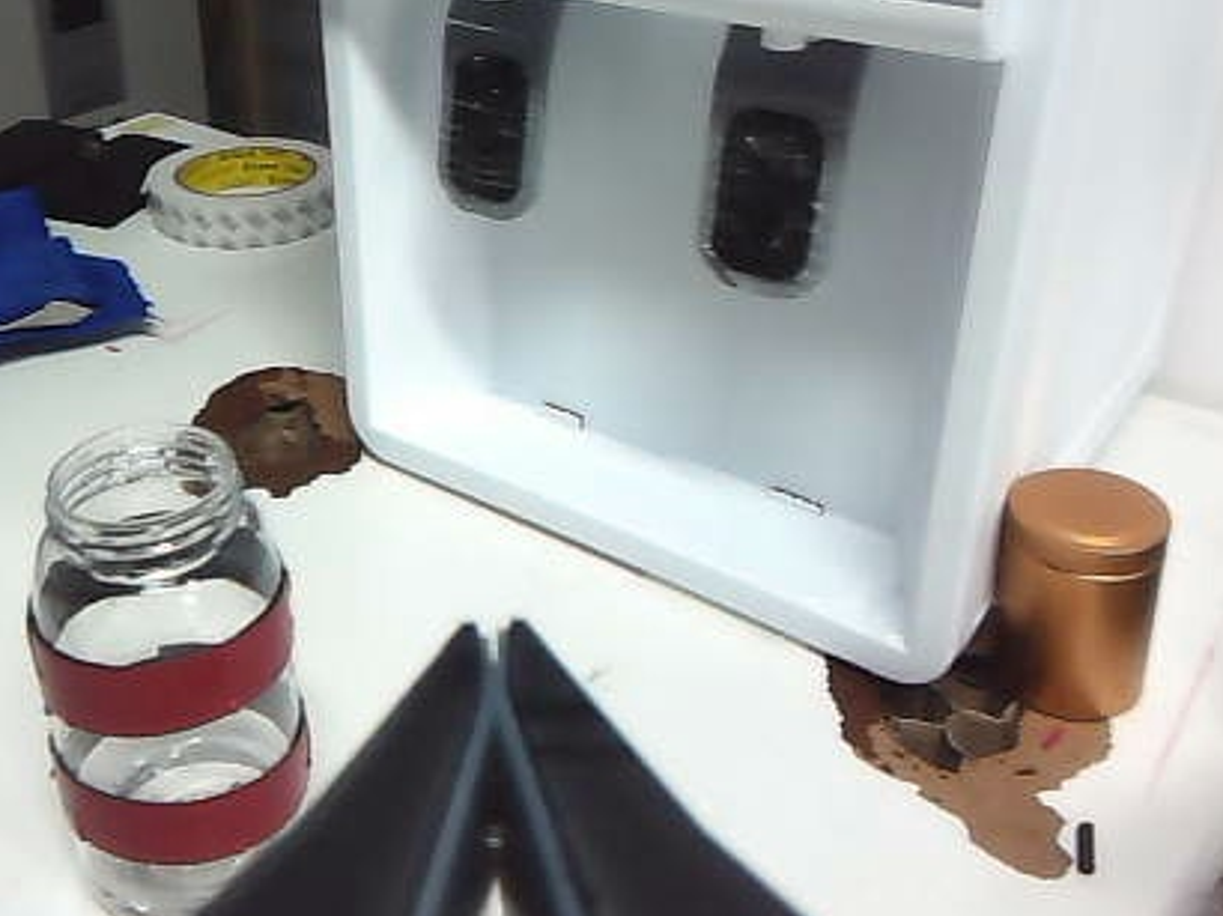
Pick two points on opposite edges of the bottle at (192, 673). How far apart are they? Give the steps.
True span ~ 5.6 cm
Endpoints: (45, 692), (288, 661)
Apparent span = sqrt((288 - 45)**2 + (692 - 661)**2) = 245 px
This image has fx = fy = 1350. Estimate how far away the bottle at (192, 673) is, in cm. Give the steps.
Distance = focal length * true span / apparent span = 1350 * 5.6 / 245 = 30.9 cm
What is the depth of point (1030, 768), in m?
0.39
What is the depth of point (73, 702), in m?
0.31
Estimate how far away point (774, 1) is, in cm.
33.9
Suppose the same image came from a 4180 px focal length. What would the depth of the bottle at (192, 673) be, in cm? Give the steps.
Distance = focal length * true span / apparent span = 4180 * 5.6 / 245 = 95.5 cm
